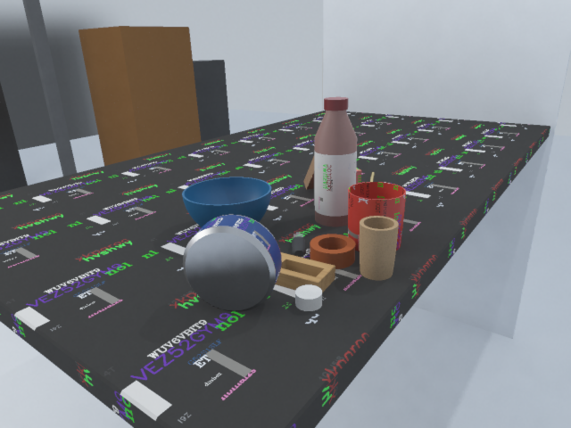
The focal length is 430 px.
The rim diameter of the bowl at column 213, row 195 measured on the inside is 10.7cm.
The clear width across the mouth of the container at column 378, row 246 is 3.0cm.
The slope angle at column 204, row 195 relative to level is 71°.
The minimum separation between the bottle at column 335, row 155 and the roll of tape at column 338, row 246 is 6.5cm.
